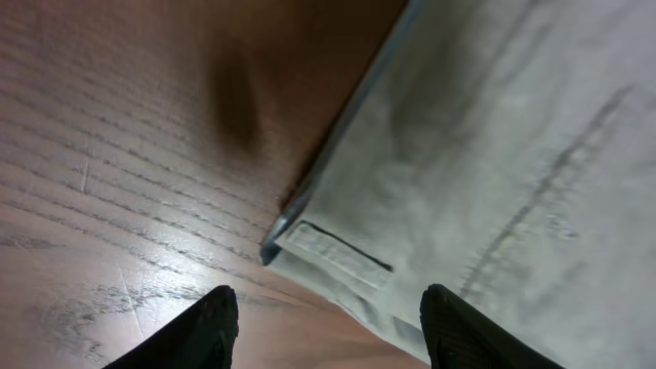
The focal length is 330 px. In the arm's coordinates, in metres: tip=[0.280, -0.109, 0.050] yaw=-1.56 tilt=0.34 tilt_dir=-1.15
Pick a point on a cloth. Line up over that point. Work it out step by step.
Cloth: at (484, 195)
Where the gripper would land: (298, 242)
Offset right in the image ≈ 0.091 m
Offset up in the image ≈ 0.009 m
Image right, in the arm's axes = (cos(yaw), sin(yaw)) = (cos(-1.56), sin(-1.56)) = (0.011, -1.000)
Image up, in the arm's axes = (-sin(yaw), cos(yaw)) = (1.000, 0.011)
Move = offset right × image right + offset up × image up = 0.091 × (0.011, -1.000) + 0.009 × (1.000, 0.011) = (0.010, -0.091) m
New position = tip + move = (0.280, -0.109) + (0.010, -0.091) = (0.290, -0.200) m
Distance to move = √(0.010² + (-0.091)²) = 0.092 m
Lined up to begin with (within 0.02 m)? 0.092 ≥ 0.02, so no
